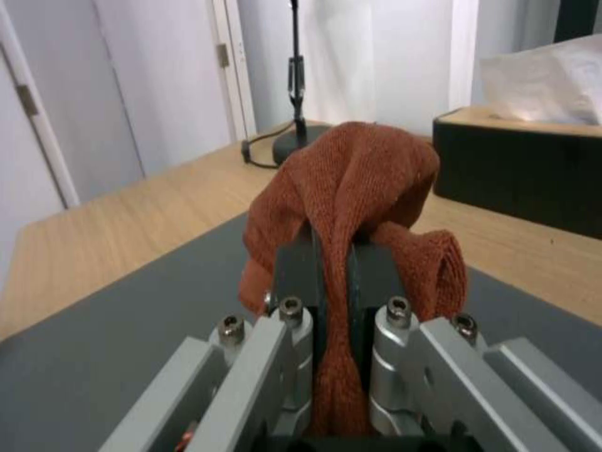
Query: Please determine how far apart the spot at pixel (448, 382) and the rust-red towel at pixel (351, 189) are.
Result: 0.072 m
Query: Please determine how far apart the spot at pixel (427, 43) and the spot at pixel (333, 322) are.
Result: 0.707 m
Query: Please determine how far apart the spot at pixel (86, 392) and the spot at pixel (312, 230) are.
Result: 0.273 m
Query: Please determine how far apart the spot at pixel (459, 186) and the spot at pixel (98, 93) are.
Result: 0.828 m
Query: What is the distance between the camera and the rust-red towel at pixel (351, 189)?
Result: 0.128 m
